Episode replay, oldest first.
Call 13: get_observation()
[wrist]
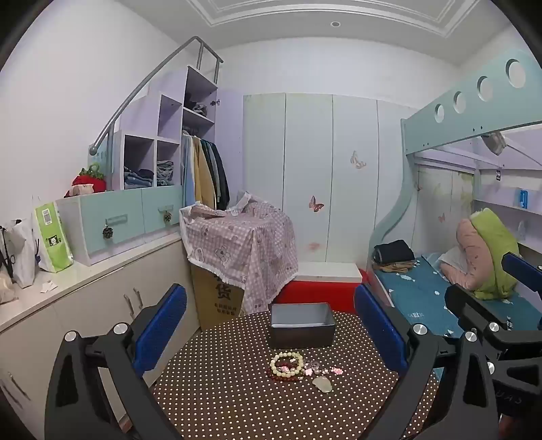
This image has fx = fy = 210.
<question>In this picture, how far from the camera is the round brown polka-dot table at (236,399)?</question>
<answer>roughly 0.27 metres</answer>
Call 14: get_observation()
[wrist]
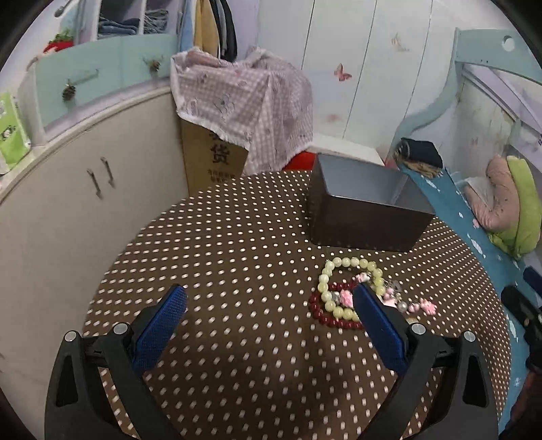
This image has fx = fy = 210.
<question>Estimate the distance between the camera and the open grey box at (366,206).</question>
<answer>roughly 0.19 metres</answer>
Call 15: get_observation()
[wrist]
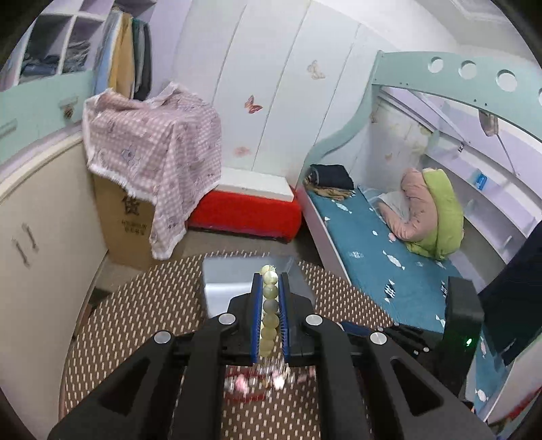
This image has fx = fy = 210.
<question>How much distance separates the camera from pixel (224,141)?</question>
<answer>roughly 1.40 metres</answer>
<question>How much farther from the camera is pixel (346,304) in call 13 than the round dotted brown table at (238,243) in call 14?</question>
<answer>1.23 metres</answer>
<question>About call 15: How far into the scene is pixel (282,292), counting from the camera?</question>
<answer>roughly 0.10 metres</answer>
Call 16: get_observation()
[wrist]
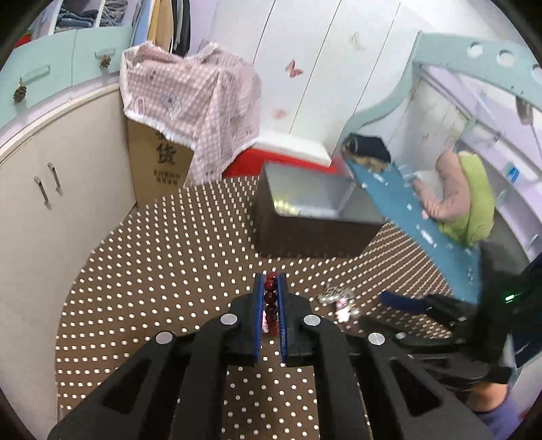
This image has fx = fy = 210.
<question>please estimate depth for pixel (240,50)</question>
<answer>roughly 1.01 metres</answer>
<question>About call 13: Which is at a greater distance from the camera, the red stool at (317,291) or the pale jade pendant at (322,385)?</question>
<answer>the red stool</answer>
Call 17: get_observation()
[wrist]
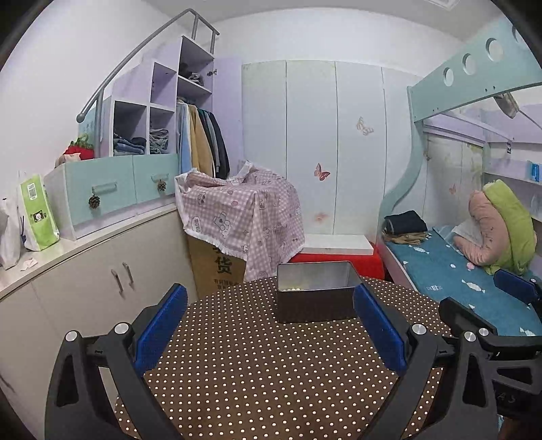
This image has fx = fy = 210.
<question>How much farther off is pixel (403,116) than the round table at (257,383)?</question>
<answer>roughly 1.05 metres</answer>
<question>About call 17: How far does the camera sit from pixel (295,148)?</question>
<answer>roughly 1.55 metres</answer>
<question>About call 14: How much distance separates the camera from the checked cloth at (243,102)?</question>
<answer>roughly 0.68 metres</answer>
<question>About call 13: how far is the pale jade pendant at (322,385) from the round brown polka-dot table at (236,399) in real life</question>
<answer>roughly 0.16 metres</answer>
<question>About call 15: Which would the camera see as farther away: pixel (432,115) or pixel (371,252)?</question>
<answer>pixel (432,115)</answer>
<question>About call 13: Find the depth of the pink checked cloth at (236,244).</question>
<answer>roughly 1.06 metres</answer>
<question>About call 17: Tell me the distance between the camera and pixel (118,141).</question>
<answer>roughly 0.70 metres</answer>
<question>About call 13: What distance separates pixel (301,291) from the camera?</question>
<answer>roughly 1.50 metres</answer>
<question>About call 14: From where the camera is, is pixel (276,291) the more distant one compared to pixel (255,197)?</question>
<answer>no</answer>
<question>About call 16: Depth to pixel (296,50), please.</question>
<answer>roughly 1.02 metres</answer>
